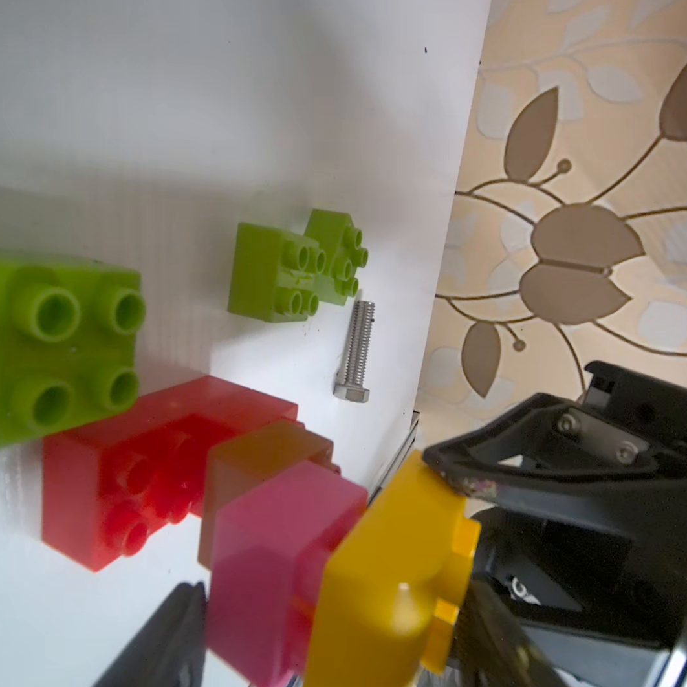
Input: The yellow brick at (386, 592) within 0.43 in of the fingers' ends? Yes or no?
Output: no
